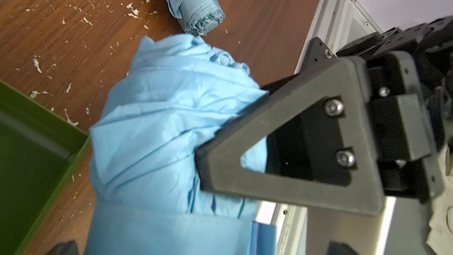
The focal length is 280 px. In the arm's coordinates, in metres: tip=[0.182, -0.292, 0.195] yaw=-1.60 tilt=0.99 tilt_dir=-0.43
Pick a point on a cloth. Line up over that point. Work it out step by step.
Cloth: at (171, 121)
Where the gripper would land: (197, 250)
Offset right in the image ≈ -0.016 m
Offset up in the image ≈ 0.038 m
Image right, in the arm's axes = (cos(yaw), sin(yaw)) = (cos(-1.60), sin(-1.60)) = (-0.029, -1.000)
Image up, in the arm's axes = (-sin(yaw), cos(yaw)) = (1.000, -0.029)
Move = offset right × image right + offset up × image up = -0.016 × (-0.029, -1.000) + 0.038 × (1.000, -0.029) = (0.038, 0.015) m
Target = tip + move = (0.182, -0.292) + (0.038, 0.015) = (0.220, -0.277) m
Distance to move = √(0.038² + 0.015²) = 0.041 m
Lined up already (within 0.02 m)? 0.041 ≥ 0.02, so no
